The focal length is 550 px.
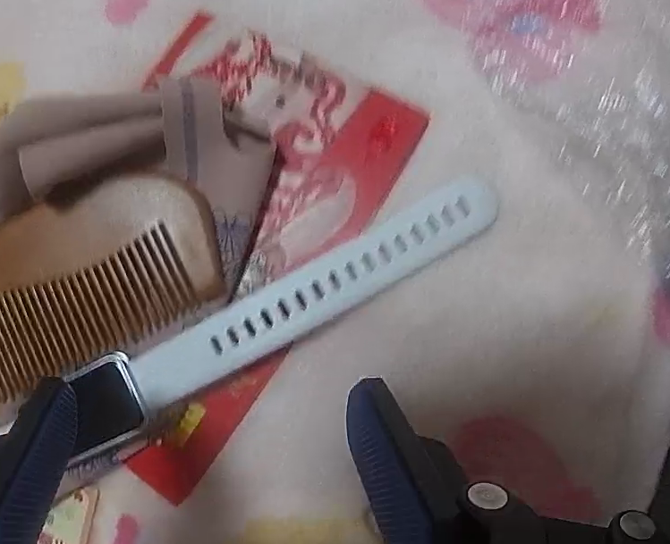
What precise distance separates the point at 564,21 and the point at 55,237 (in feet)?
0.553

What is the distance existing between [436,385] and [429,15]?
0.110m

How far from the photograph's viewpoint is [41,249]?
13.6cm

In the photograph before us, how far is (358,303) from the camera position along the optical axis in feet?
0.479

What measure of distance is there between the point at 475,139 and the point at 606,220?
44 millimetres

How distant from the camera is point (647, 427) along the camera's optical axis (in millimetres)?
132

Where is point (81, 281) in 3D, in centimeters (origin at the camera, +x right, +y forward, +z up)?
(-6.7, 13.6, -0.3)

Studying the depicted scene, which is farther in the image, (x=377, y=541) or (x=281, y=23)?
(x=281, y=23)

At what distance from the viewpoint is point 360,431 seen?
11.3 cm

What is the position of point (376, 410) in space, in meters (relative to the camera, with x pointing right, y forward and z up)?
(0.009, 0.106, -0.027)

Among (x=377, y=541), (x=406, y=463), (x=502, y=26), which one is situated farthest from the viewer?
(x=502, y=26)

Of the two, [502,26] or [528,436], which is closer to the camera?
[528,436]

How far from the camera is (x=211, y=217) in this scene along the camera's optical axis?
0.474 feet

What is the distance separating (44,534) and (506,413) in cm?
14.4

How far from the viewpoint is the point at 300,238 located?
0.494 feet

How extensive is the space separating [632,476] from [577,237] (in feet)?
0.221

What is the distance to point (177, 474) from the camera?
14.5cm

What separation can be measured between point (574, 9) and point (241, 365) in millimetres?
151

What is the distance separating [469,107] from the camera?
152 mm

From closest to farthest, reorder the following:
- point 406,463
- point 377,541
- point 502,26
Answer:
point 406,463, point 377,541, point 502,26

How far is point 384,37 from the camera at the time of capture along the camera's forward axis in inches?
6.28

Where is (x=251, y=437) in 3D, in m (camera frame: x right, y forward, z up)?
(-0.021, 0.144, -0.045)
